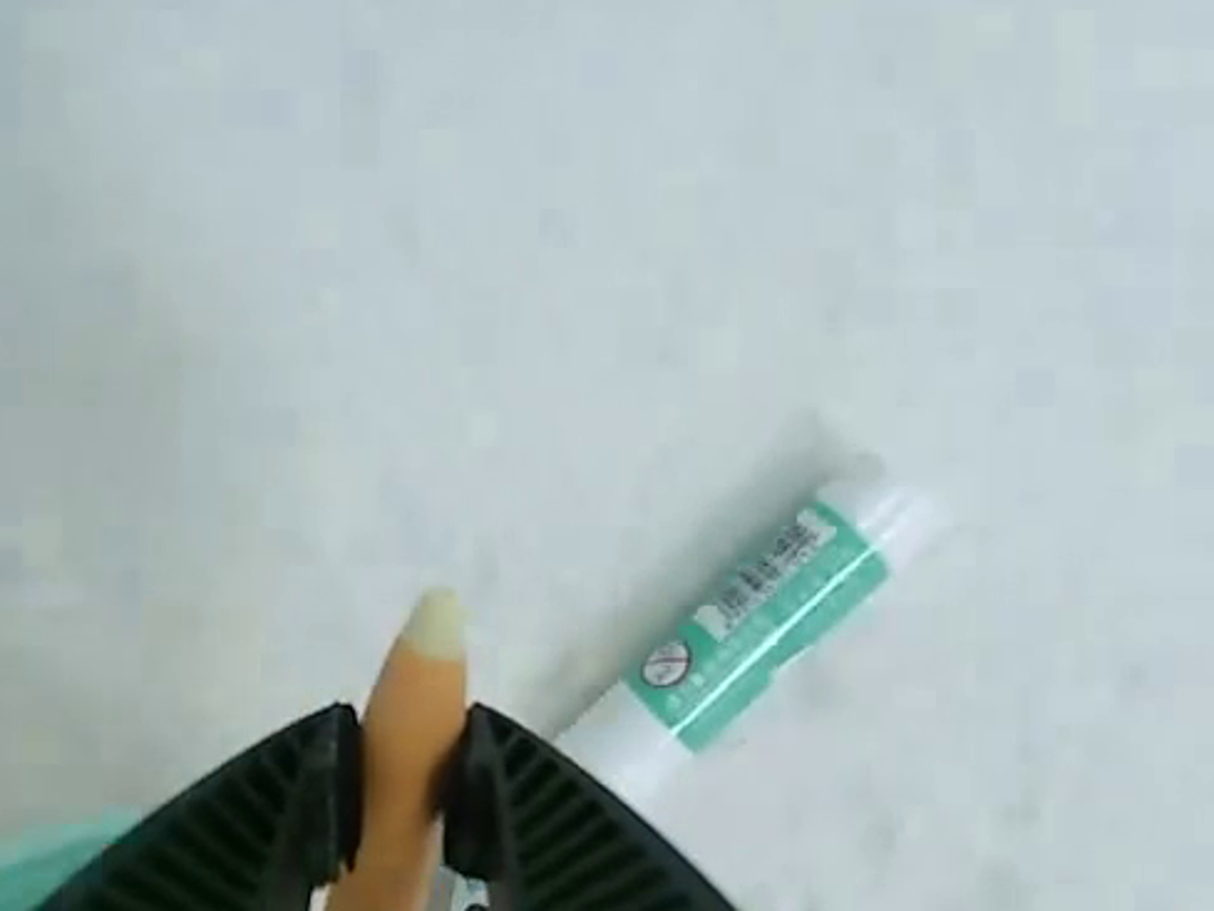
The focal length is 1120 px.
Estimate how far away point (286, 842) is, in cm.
10.9
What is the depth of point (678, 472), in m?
0.227
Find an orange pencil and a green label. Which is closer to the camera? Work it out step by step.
Orange pencil: pixel (415, 701), depth ≈ 12.7 cm
Green label: pixel (775, 604), depth ≈ 21.5 cm
Compare the depths: 12.7 < 21.5
Closer: orange pencil
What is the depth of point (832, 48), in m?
0.215
